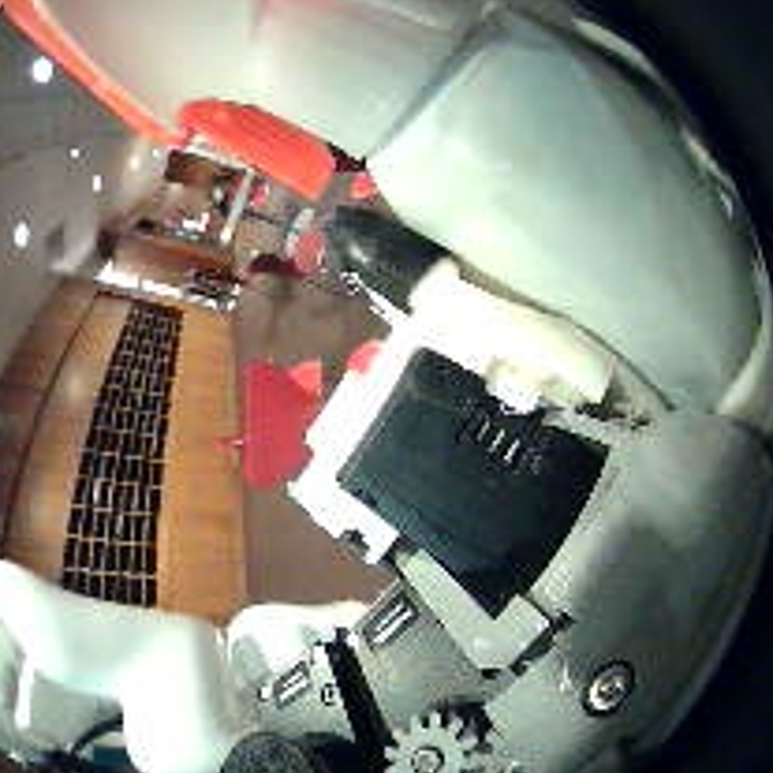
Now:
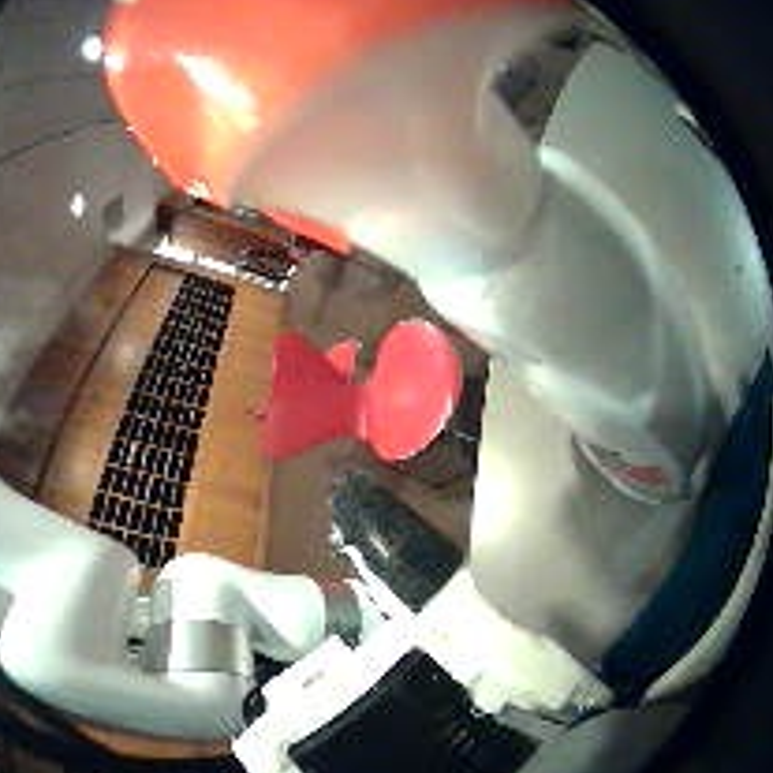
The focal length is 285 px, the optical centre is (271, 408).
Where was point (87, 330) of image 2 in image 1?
[37, 365]
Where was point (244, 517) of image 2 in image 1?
[218, 545]
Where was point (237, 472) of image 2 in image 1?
[206, 500]
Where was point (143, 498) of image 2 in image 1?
[115, 537]
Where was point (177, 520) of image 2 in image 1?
[152, 556]
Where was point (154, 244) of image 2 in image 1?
[97, 271]
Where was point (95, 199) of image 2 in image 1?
[37, 228]
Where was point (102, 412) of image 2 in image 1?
[61, 452]
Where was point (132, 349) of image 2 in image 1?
[84, 382]
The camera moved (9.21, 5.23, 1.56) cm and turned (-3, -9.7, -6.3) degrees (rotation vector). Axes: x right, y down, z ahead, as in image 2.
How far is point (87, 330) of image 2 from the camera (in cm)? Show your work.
Match in image 1: (37, 365)
Lens distortion: too large to triangulate
Estimated depth: about 284.7 cm
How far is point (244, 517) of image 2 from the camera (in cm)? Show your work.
Match in image 1: (218, 545)
Lens distortion: too large to triangulate
Estimated depth: about 270.0 cm
